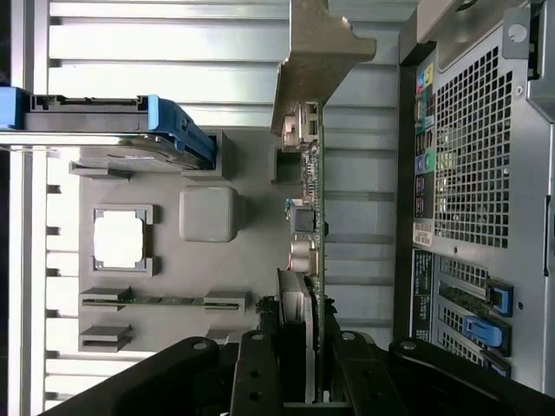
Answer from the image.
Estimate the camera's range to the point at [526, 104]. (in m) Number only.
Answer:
0.162
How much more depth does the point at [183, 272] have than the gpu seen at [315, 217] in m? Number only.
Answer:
0.175
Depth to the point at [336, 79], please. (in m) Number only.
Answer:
0.118
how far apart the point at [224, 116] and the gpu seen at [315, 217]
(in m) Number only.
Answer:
0.212
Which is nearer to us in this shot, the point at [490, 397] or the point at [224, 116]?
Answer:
point at [490, 397]
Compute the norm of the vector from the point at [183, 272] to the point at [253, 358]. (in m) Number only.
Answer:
0.239
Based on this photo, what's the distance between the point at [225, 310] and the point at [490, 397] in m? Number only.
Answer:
0.237
